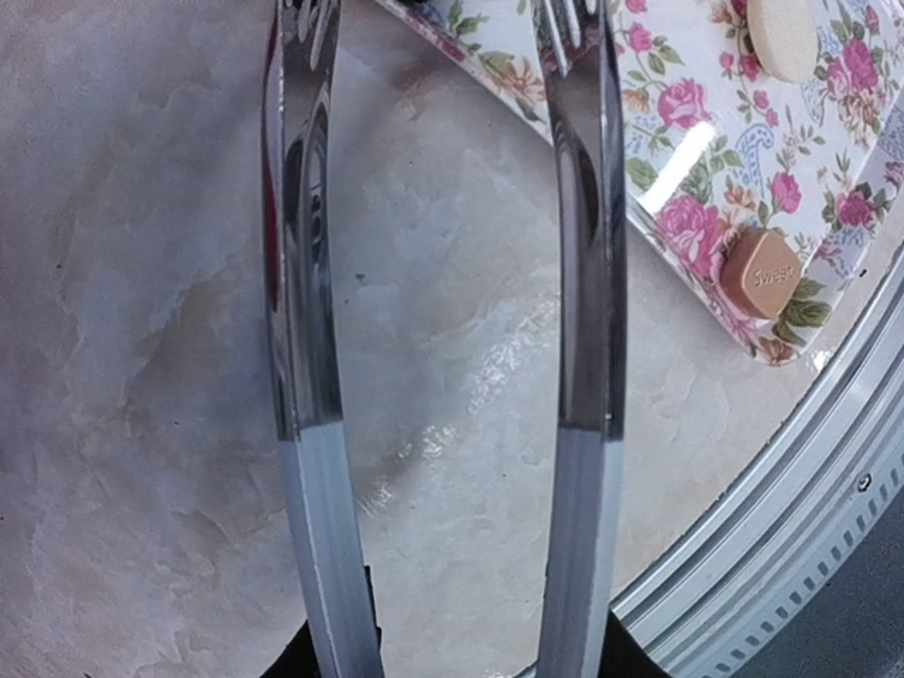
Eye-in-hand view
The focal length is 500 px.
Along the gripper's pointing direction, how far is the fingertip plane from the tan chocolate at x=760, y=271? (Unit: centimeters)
6.9 centimeters.

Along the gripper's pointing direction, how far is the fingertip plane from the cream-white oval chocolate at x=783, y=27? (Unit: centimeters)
7.9 centimeters.

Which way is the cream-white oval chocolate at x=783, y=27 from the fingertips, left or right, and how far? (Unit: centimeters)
10.2 centimeters to the right.

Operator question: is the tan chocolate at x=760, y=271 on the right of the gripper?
Yes.

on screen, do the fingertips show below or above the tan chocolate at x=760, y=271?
Below.

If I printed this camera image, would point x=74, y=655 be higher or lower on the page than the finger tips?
Lower.

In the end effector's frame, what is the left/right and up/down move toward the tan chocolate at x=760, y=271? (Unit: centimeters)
9.6 centimeters to the right, 4.6 centimeters up.

